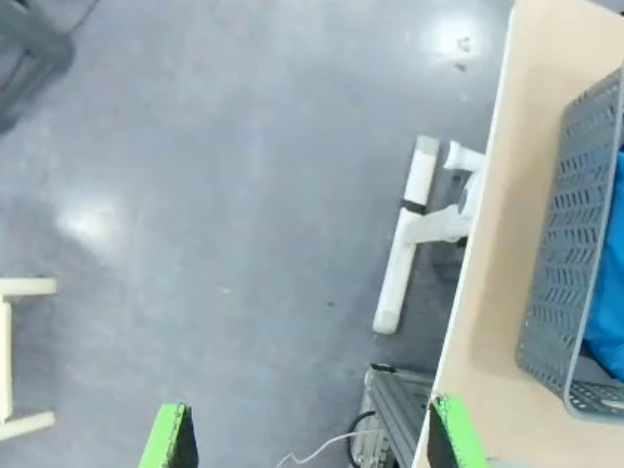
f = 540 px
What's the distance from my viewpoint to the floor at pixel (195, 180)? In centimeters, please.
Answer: 134.4 centimeters
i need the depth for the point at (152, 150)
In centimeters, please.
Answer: 134.4 centimeters
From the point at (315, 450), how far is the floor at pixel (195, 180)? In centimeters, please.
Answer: 76.3 centimeters
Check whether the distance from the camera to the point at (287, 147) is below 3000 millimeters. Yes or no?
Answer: Yes
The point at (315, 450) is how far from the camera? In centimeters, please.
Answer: 132.6 centimeters
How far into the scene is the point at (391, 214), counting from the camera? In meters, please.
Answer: 1.354 meters
